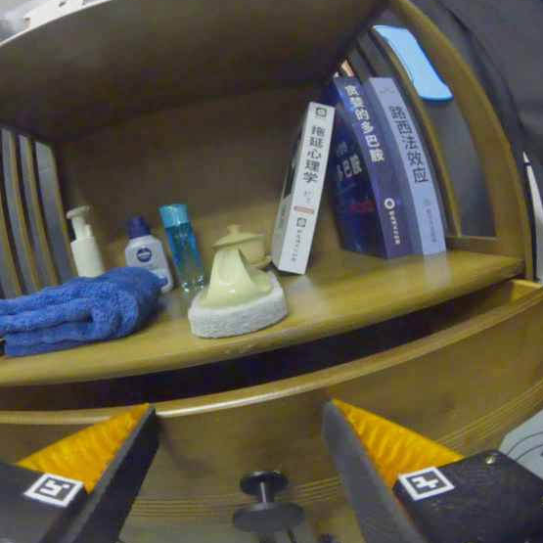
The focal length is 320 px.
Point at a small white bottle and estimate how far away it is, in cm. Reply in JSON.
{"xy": [145, 251], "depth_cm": 46.7}
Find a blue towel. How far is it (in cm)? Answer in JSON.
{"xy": [89, 310], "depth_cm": 25.4}
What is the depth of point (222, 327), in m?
0.212
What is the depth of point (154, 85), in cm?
39.0
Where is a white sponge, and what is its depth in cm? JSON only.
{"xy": [246, 317], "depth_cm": 21.1}
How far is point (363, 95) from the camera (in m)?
0.296
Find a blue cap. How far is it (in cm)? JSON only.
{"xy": [176, 217], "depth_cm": 44.0}
